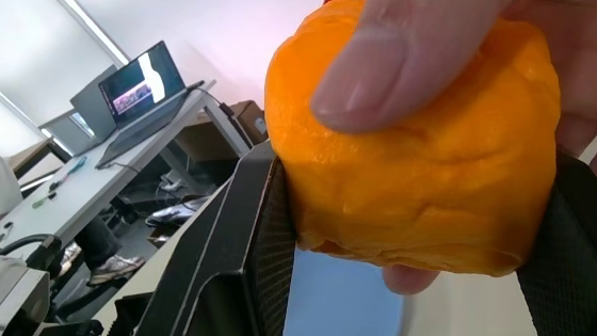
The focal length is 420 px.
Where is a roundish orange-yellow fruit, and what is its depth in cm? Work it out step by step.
Pixel: (426, 152)
Opposite edges: (265, 115), (555, 160)
Size in the image = √((555 − 265)² + (160 − 115)²) = 293 px
Physical size ≈ 5.2 cm
Distance = focal length × physical size / size in the image = 420 × 5.2 / 293 = 7.5 cm
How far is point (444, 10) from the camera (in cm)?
6.3
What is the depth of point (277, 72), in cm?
8.0
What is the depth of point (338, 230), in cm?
7.7
